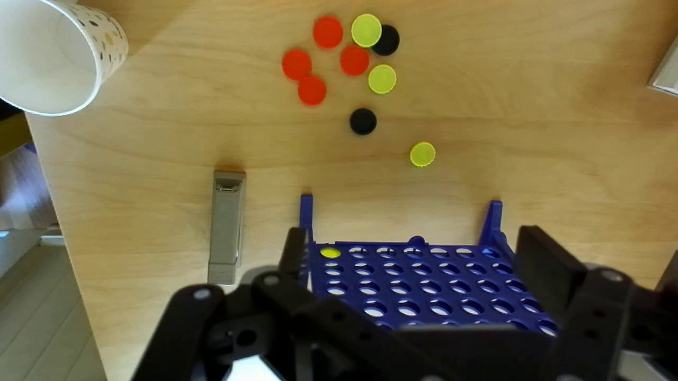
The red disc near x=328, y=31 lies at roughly 16 inches from the camera.
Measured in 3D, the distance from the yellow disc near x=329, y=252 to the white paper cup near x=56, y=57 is 14 inches.
